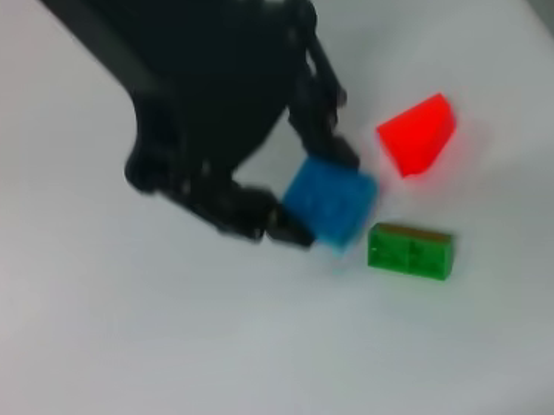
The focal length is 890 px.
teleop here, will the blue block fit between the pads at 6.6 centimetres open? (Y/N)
Y.
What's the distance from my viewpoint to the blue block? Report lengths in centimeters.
Roughly 34.9 centimetres.
